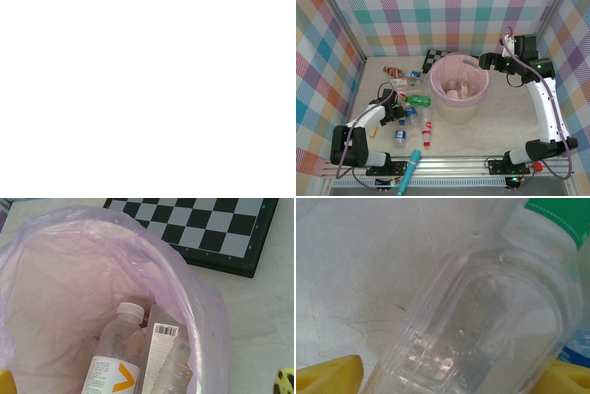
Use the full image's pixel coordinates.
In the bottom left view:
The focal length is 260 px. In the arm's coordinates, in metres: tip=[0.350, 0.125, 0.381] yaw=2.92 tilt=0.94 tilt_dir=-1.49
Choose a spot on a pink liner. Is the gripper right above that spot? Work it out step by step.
Pink liner: at (64, 278)
Where the gripper would land: (189, 390)
Error right in the image ≈ -0.162 m
Error up in the image ≈ 0.134 m
Image right, in the arm's axes = (cos(yaw), sin(yaw)) = (cos(2.92), sin(2.92)) = (-0.976, 0.220)
Image up, in the arm's axes = (-sin(yaw), cos(yaw)) = (-0.220, -0.976)
Move = error right · image right + error up · image up = -0.162 · (-0.976, 0.220) + 0.134 · (-0.220, -0.976) = (0.129, -0.166) m
Target = tip + move = (0.350, 0.125) + (0.129, -0.166) = (0.479, -0.041) m
Length of the move = √(0.129² + (-0.166)²) = 0.210 m
Lined up (within 0.02 m)? 0.210 ≥ 0.02, so no
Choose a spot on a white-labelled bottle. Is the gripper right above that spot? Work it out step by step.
White-labelled bottle: at (110, 384)
Where the gripper would land: (189, 390)
Error right in the image ≈ -0.128 m
Error up in the image ≈ 0.013 m
Image right, in the arm's axes = (cos(yaw), sin(yaw)) = (cos(2.92), sin(2.92)) = (-0.976, 0.220)
Image up, in the arm's axes = (-sin(yaw), cos(yaw)) = (-0.220, -0.976)
Move = error right · image right + error up · image up = -0.128 · (-0.976, 0.220) + 0.013 · (-0.220, -0.976) = (0.122, -0.041) m
Target = tip + move = (0.350, 0.125) + (0.122, -0.041) = (0.472, 0.084) m
Length of the move = √(0.122² + (-0.041)²) = 0.129 m
Lined up (within 0.02 m)? 0.129 ≥ 0.02, so no
